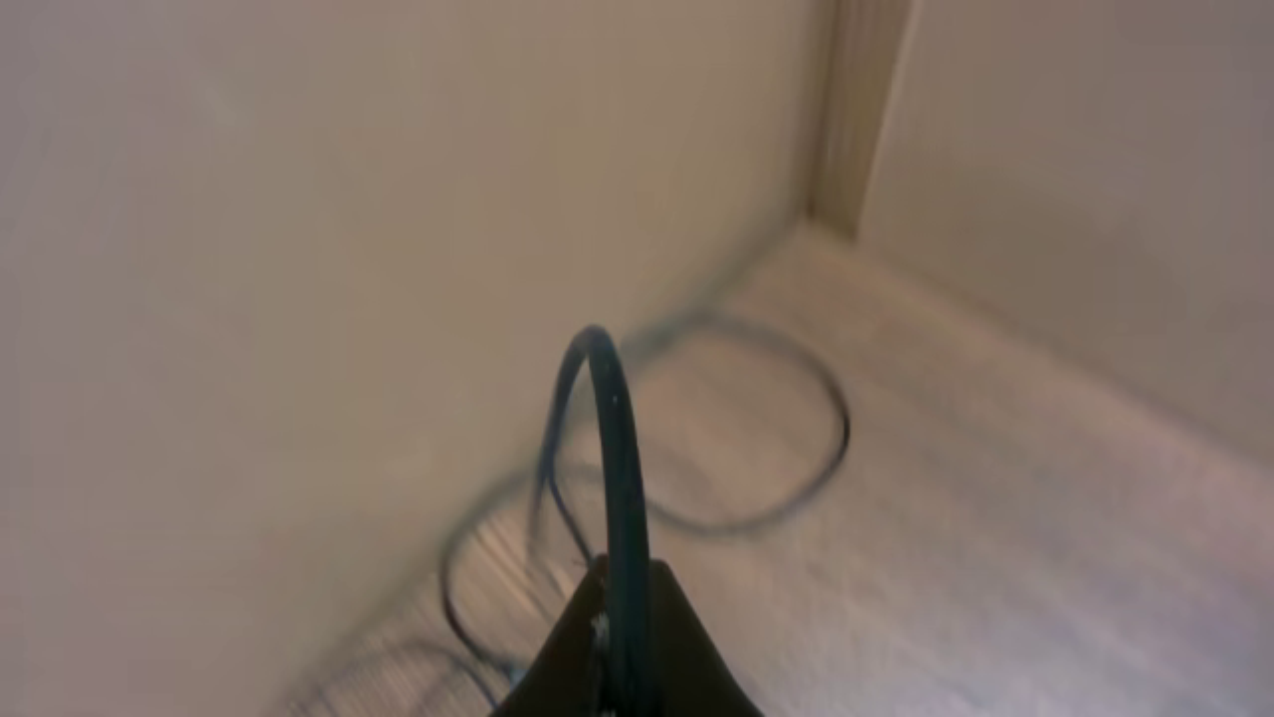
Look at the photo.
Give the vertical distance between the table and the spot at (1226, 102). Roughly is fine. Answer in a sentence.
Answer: Its height is 236 mm.
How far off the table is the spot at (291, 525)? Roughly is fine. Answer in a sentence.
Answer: It's 143 mm up.
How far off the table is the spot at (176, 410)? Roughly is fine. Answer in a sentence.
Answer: It's 256 mm up.
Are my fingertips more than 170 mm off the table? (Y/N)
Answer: Y
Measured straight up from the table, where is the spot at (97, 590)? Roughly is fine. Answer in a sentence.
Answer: It's 200 mm up.
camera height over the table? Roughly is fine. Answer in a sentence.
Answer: It's 475 mm up.
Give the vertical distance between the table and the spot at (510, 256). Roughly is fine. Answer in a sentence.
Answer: Its height is 203 mm.
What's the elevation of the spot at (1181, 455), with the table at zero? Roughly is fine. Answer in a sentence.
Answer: It's 0 mm up.
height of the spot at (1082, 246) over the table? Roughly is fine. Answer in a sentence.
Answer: It's 120 mm up.
